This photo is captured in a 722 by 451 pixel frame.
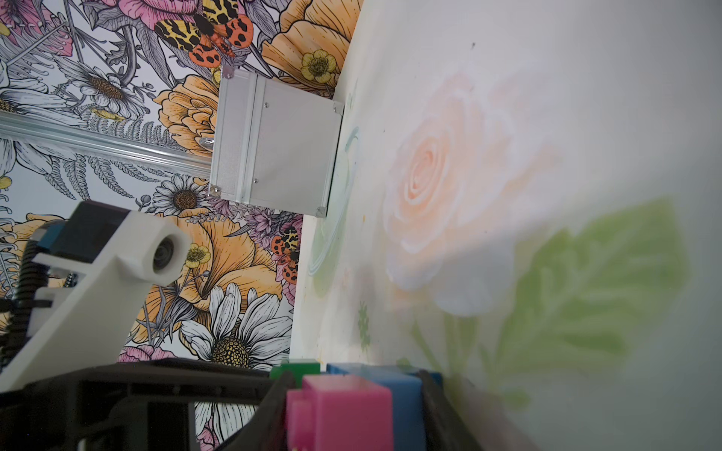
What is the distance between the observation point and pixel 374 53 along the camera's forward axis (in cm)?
26.3

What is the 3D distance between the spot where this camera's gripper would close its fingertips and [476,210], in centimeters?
7.8

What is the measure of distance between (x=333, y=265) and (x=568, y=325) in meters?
0.25

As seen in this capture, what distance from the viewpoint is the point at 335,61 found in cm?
42.1

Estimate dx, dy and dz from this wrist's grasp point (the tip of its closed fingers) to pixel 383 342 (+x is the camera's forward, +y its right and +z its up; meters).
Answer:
(0.068, 0.018, -0.014)

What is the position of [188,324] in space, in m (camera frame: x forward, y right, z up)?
(0.580, -0.380, -0.191)

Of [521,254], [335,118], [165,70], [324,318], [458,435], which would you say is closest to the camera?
[458,435]

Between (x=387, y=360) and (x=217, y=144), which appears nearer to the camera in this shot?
(x=387, y=360)

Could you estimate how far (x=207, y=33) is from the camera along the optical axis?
1.301ft

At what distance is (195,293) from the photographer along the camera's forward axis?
0.60m

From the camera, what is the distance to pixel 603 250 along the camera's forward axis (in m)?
0.06

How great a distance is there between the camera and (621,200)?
6.1 cm

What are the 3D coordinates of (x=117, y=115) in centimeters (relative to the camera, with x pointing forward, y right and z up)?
(56.3, -52.8, 24.9)

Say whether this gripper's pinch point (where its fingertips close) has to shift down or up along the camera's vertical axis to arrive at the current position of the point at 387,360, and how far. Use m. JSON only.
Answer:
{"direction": "down", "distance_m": 0.021}

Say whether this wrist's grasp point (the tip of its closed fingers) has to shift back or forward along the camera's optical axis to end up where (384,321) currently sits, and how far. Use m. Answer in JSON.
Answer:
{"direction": "forward", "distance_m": 0.070}

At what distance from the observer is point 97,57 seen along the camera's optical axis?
445mm

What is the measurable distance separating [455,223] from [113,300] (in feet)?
0.57

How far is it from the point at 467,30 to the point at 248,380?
0.632 feet

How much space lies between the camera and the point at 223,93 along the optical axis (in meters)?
0.32

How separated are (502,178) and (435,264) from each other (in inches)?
1.85

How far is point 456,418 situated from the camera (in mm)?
68

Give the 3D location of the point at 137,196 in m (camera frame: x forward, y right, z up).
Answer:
(0.615, -0.527, 0.088)

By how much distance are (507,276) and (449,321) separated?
0.03m

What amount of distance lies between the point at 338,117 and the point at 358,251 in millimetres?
221

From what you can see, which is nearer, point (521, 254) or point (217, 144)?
point (521, 254)

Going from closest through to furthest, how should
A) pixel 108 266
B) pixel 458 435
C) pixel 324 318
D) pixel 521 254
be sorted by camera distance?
pixel 458 435
pixel 521 254
pixel 108 266
pixel 324 318

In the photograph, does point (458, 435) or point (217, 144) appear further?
point (217, 144)
